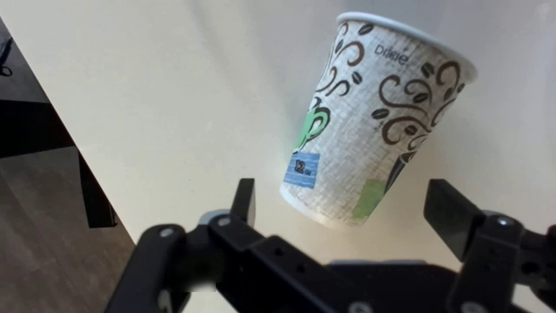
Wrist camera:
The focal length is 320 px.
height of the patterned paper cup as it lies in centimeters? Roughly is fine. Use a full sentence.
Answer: As it sits, the patterned paper cup is 8 cm tall.
